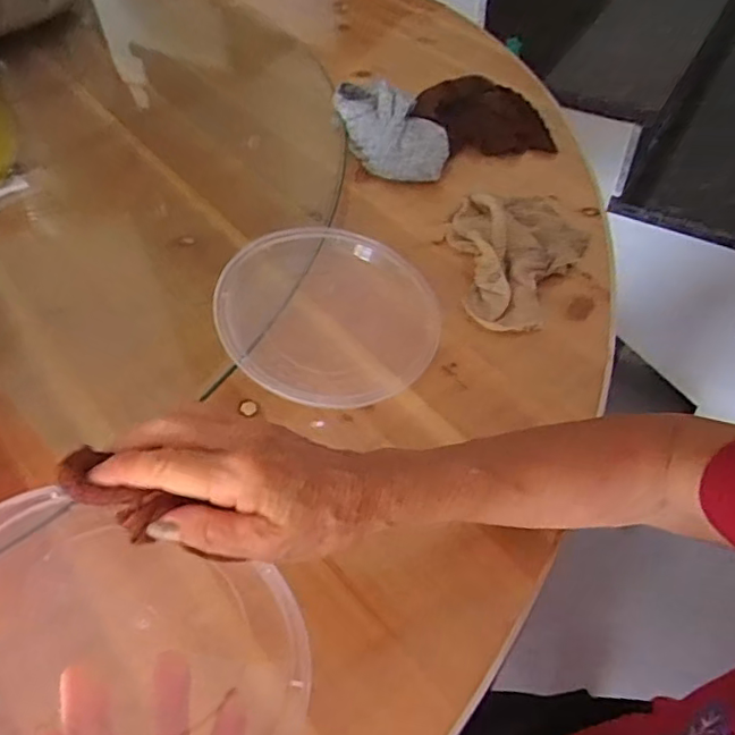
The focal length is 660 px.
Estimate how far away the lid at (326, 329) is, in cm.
51.7
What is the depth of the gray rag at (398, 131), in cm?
67.1
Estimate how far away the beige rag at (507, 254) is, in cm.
56.4
